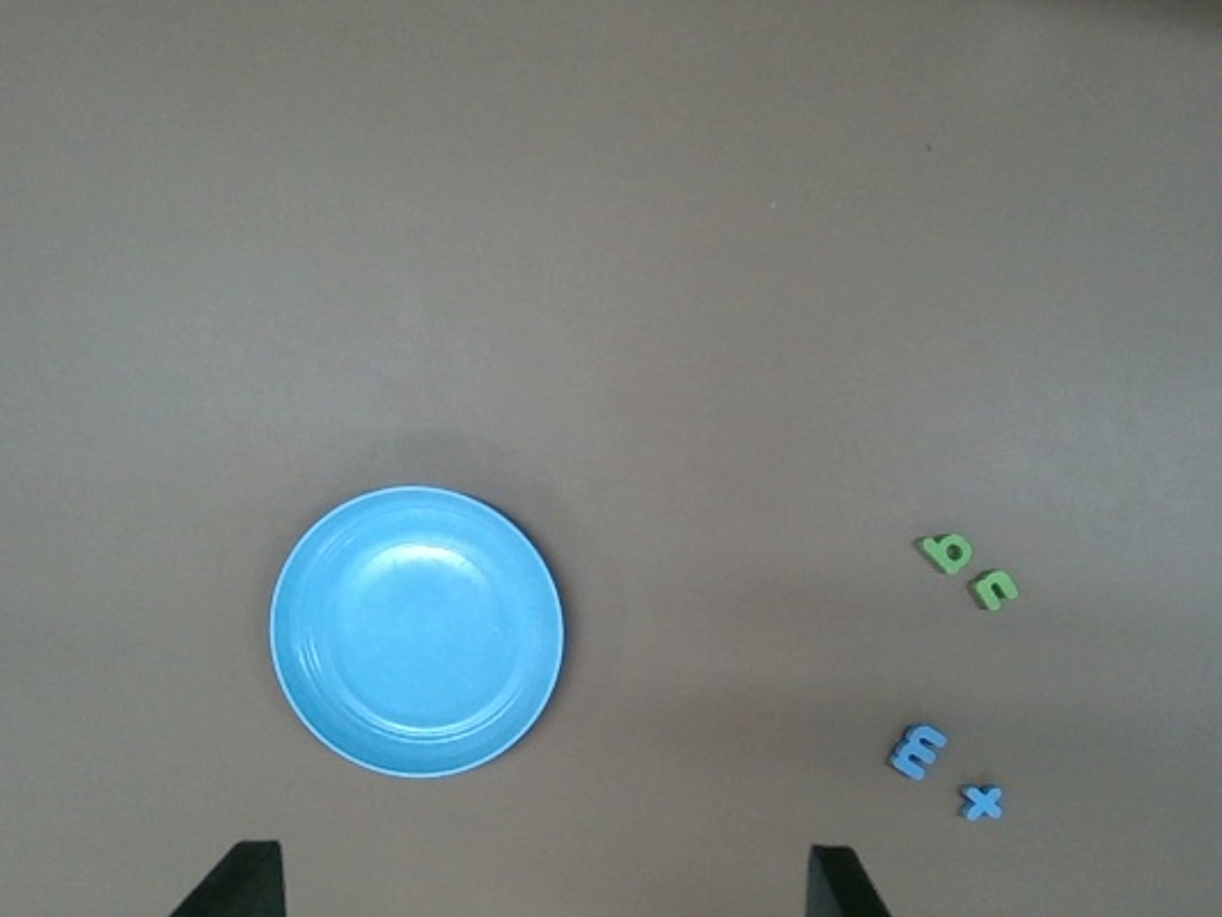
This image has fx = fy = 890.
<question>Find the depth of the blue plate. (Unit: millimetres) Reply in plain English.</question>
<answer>The camera depth at the blue plate is 618 mm.</answer>
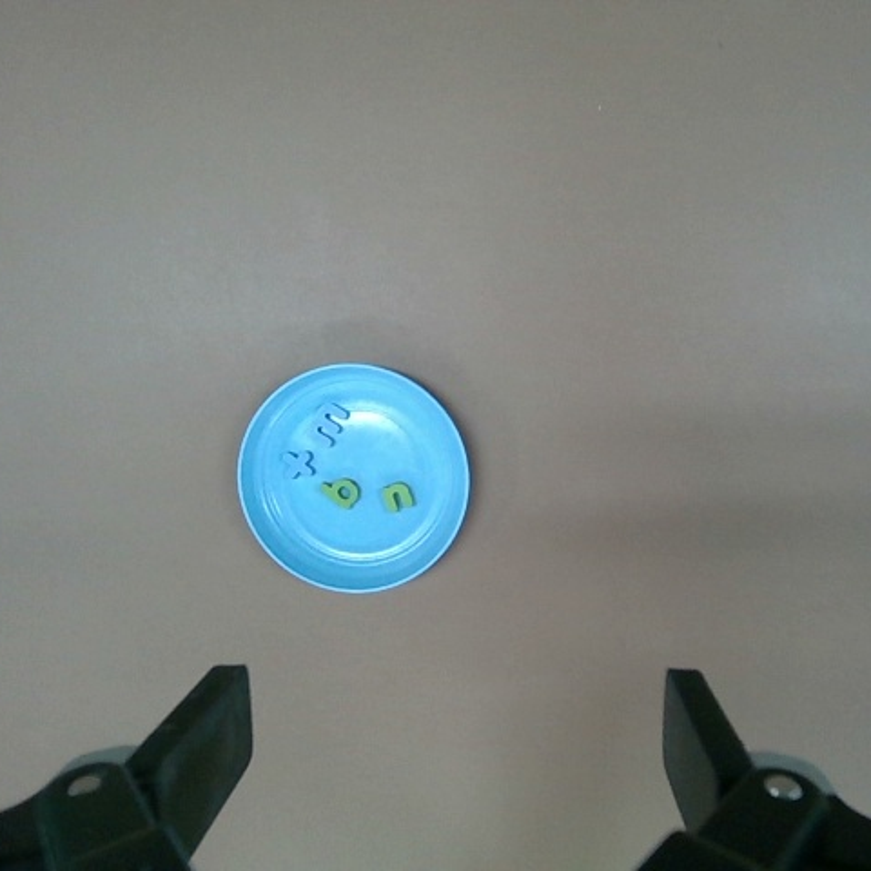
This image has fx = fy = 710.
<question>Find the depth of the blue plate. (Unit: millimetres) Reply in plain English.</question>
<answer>The camera depth at the blue plate is 619 mm.</answer>
